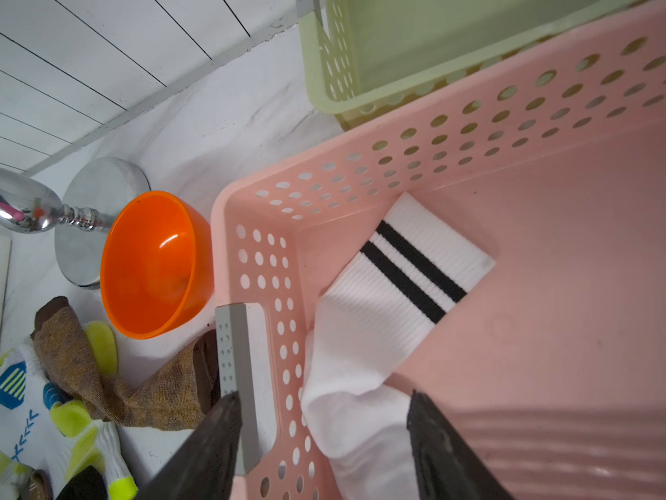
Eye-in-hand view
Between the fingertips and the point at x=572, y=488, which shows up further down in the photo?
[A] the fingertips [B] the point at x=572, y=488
B
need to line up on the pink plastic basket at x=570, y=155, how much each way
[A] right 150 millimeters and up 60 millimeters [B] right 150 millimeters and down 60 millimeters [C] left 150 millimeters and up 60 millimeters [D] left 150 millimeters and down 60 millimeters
A
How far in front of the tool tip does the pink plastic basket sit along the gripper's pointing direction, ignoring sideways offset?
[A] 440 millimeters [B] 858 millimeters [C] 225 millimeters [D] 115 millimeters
D
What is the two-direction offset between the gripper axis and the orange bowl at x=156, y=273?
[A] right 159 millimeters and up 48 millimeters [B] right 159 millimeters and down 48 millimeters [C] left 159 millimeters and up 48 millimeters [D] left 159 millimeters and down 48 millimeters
D
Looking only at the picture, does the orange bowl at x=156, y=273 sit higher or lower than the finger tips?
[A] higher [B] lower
A
